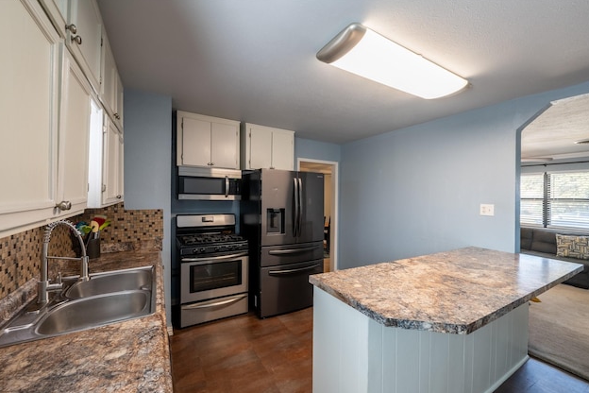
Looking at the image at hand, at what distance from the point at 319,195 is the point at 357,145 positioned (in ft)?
4.55

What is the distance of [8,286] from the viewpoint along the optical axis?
3.37 feet

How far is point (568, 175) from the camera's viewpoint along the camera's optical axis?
5.09 m

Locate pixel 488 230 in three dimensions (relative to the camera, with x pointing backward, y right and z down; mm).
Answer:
(-2493, 1947, 336)

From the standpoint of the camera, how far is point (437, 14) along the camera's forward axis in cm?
124

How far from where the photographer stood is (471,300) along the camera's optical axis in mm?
1145

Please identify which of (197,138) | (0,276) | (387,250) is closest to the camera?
(0,276)

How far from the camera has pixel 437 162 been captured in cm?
295

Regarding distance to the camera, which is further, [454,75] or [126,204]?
[126,204]

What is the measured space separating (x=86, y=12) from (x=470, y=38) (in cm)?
191

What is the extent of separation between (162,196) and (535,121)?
4179mm

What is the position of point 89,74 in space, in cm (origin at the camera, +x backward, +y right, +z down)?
(-102, -86, -51)

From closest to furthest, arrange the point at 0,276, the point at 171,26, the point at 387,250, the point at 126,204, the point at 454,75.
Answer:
the point at 0,276, the point at 171,26, the point at 454,75, the point at 126,204, the point at 387,250

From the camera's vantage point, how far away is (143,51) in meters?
1.58

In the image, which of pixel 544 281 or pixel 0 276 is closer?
pixel 0 276

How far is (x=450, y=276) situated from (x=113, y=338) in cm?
172

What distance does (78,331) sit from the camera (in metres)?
0.93

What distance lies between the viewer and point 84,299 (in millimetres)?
1229

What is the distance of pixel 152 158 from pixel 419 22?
2.29 m

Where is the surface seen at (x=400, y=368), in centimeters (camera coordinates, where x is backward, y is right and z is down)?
(-119, 51, 83)

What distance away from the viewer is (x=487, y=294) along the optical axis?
1234 mm

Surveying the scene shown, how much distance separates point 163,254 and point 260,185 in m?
1.18
